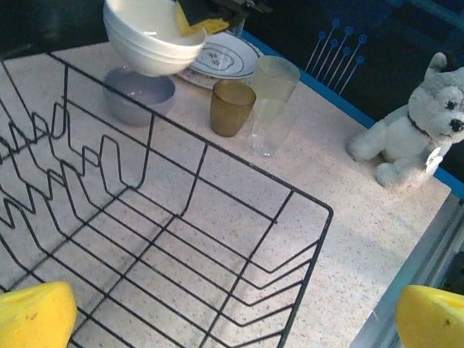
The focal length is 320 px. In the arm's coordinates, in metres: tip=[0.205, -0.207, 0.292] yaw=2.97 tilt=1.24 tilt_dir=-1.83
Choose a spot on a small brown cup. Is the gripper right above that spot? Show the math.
Small brown cup: at (231, 107)
Spot straight below the gripper: below the picture
Offset right in the picture ≈ 0.043 m
Offset up in the picture ≈ 0.399 m
Picture right, in the arm's axes = (cos(yaw), sin(yaw)) = (cos(2.97), sin(2.97)) = (-0.985, 0.171)
Picture up, in the arm's axes = (-sin(yaw), cos(yaw)) = (-0.171, -0.985)
Move = offset right · picture right + offset up · picture up = 0.043 · (-0.985, 0.171) + 0.399 · (-0.171, -0.985) = (-0.111, -0.386) m
New position = tip + move = (0.205, -0.207) + (-0.111, -0.386) = (0.094, -0.593) m
Distance to move = √((-0.111)² + (-0.386)²) = 0.402 m
Lined up (within 0.02 m)? 0.402 ≥ 0.02, so no
